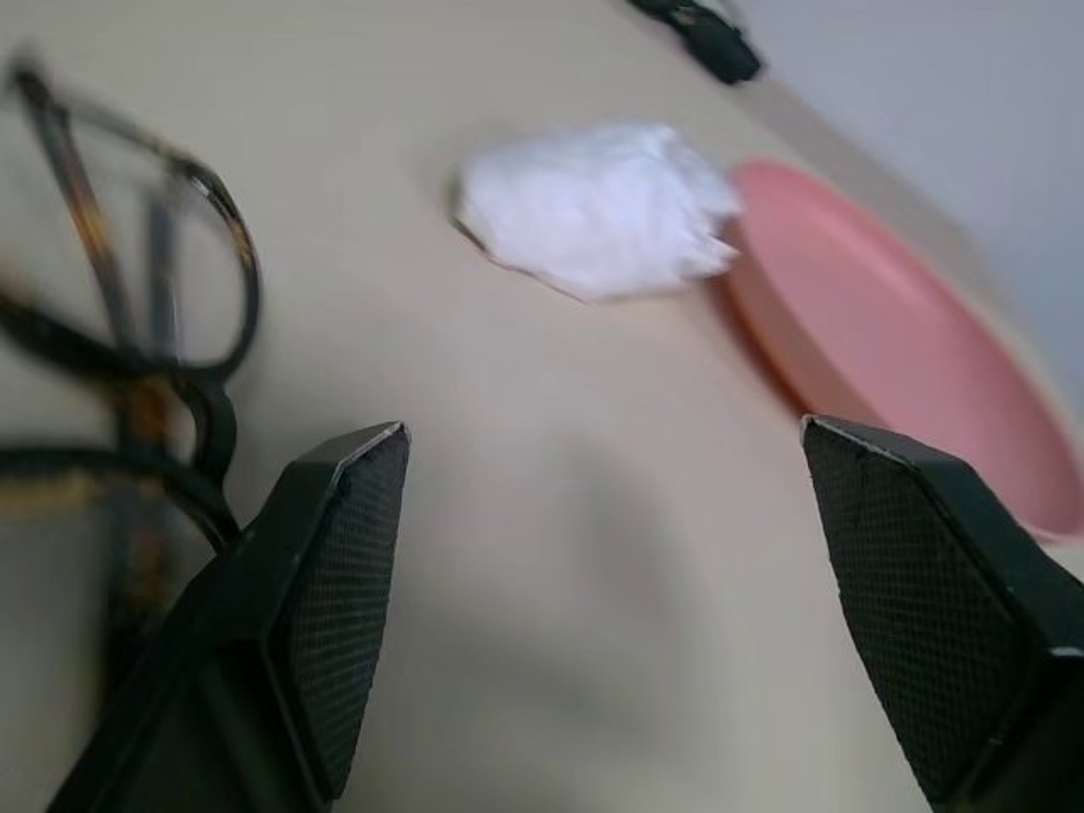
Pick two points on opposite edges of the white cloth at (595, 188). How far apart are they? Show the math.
True size ≈ 5.1 cm
Opposite edges: (587, 129), (610, 297)
Size in pixels = √((610 - 587)² + (297 - 129)²) = 170 px
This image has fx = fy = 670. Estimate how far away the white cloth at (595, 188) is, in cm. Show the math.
Distance = focal length · true size / size in pixels = 670 · 5.1 / 170 = 20.1 cm
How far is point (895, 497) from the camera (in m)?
0.076
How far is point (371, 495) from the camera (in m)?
0.083
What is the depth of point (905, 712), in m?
0.073
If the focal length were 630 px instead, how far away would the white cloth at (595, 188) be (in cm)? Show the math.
Distance = focal length · true size / size in pixels = 630 · 5.1 / 170 = 18.9 cm
